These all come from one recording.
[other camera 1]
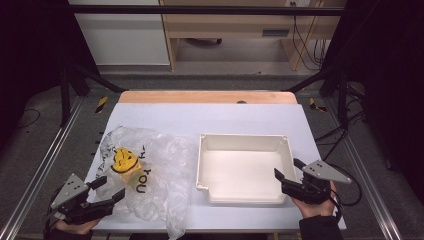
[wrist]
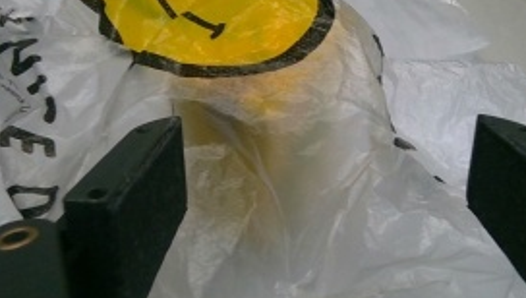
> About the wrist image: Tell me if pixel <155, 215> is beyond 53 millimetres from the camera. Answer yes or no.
yes
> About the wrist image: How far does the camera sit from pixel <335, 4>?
140 millimetres
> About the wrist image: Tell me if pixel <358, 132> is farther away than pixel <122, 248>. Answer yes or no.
yes
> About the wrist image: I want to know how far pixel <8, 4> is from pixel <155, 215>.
157 millimetres
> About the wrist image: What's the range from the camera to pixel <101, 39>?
145 millimetres
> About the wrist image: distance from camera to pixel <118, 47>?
144 millimetres
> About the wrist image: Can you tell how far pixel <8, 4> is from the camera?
184 millimetres
